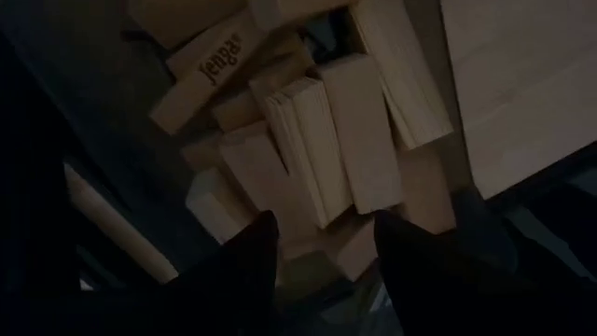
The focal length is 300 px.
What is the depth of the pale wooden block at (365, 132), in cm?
12.7
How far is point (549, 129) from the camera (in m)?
0.20
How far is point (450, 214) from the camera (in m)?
0.16
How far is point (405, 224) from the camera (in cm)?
9.0
